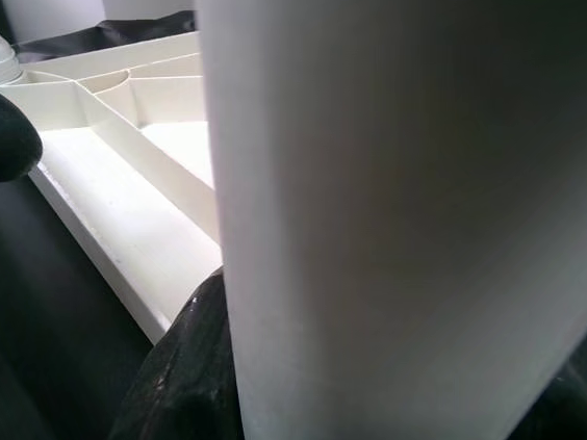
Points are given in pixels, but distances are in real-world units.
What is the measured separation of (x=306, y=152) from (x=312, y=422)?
0.035 m

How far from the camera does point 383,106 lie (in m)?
0.046

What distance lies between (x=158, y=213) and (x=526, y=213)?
0.573 ft

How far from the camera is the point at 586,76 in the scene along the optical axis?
43mm

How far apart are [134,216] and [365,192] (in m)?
0.166

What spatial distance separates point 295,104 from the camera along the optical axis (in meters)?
0.049

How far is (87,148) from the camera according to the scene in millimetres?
255

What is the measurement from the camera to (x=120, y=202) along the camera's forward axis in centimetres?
20.5

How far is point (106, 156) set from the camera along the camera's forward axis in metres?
0.247

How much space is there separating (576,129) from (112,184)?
8.46 inches

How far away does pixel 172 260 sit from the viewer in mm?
170

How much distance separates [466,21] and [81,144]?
26.5cm

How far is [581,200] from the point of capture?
0.163ft

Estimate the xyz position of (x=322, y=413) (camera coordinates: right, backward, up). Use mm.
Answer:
(4, -55, -25)

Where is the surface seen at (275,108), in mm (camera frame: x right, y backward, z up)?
(-2, -51, 13)

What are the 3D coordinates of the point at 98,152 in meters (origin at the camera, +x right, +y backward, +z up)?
(-0.115, -0.252, 0.040)

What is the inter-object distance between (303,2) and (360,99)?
12 millimetres

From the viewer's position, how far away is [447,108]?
44mm
